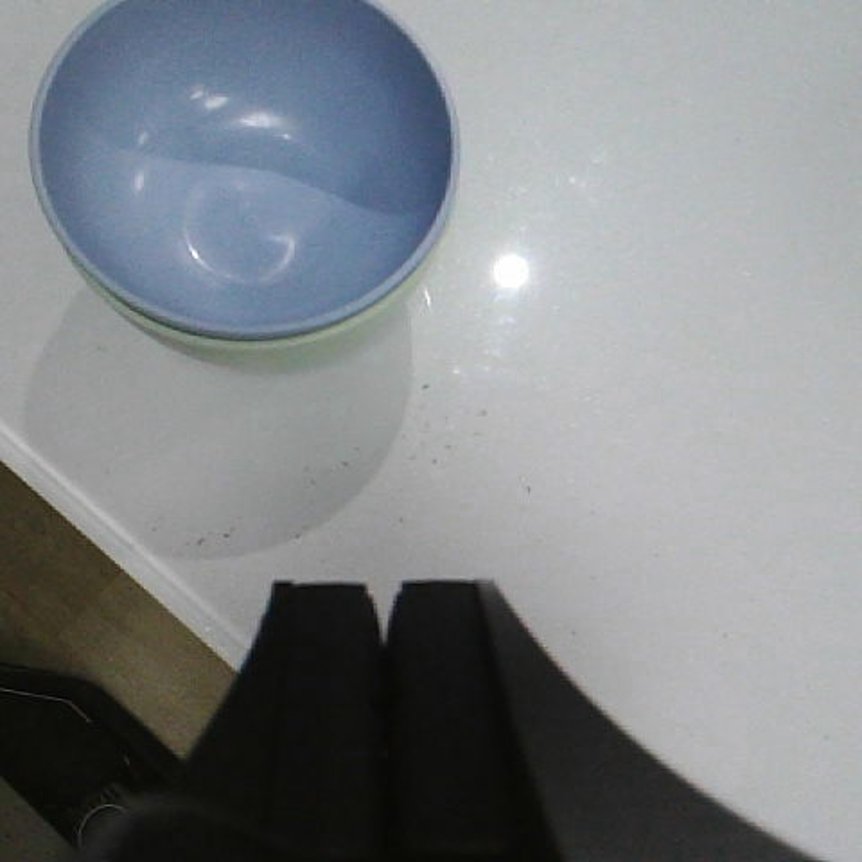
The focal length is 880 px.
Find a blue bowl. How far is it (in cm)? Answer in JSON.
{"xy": [243, 160], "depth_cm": 34.2}
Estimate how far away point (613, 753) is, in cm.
8.0
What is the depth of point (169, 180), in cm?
33.2
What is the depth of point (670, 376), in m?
0.336
